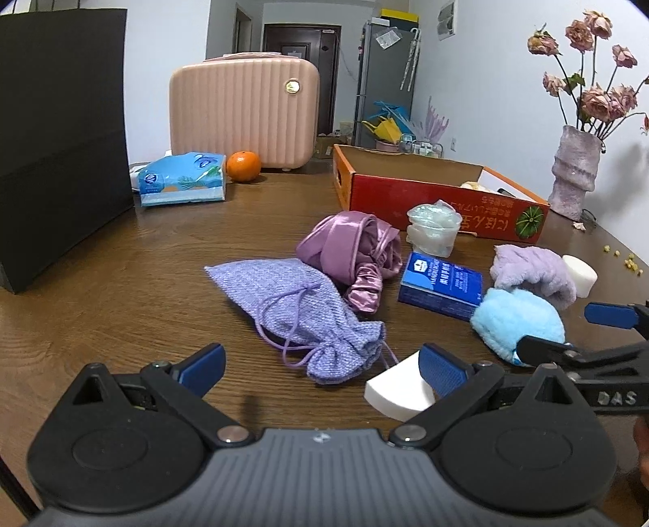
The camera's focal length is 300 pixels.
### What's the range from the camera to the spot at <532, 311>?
Looks like 8 inches.

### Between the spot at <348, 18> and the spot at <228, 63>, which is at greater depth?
The spot at <348, 18>.

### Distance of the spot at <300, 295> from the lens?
Close to 7 inches.

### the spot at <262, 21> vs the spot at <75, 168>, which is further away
It would be the spot at <262, 21>.

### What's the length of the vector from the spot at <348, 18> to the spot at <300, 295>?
Approximately 196 inches.

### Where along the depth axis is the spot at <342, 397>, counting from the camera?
About 7 inches from the camera.

